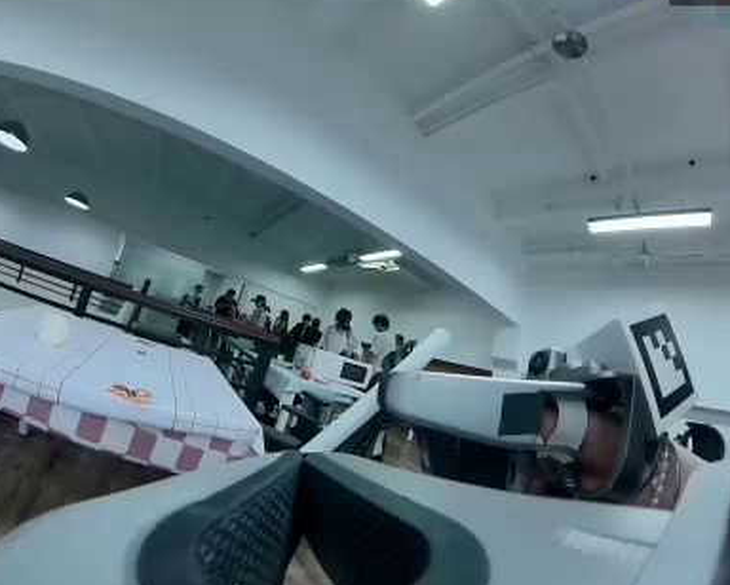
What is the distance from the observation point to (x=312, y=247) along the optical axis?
242.85 inches

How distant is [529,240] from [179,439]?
4.84m

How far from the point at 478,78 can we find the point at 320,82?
4.336 ft

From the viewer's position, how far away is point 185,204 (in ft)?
17.50

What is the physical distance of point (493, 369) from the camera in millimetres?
4108

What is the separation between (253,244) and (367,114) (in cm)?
429.2

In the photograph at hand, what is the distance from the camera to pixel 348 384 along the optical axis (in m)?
2.61

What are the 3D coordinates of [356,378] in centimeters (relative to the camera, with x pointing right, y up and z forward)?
(-6.4, -82.1, 267.2)

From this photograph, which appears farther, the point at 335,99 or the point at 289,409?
the point at 335,99

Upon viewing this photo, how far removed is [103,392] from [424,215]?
286.3cm

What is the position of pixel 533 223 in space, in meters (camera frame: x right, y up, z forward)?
(2.208, 0.906, 3.631)

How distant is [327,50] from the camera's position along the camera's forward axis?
2.21 m

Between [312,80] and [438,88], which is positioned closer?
[312,80]

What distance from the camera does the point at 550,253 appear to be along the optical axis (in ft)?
13.19

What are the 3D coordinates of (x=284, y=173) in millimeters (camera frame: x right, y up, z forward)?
(-554, 871, 1947)

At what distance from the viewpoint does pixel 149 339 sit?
145.7cm

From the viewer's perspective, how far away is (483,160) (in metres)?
3.12

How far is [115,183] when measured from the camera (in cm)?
445.9

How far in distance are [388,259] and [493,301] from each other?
204.0 centimetres

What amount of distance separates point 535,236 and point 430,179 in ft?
7.06

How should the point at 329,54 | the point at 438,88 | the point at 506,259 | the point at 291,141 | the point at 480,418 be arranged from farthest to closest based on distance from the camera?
1. the point at 506,259
2. the point at 438,88
3. the point at 329,54
4. the point at 291,141
5. the point at 480,418

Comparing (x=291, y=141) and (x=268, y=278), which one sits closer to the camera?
(x=291, y=141)

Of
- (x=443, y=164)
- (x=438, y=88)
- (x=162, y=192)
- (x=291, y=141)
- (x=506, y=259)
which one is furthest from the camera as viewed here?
(x=162, y=192)
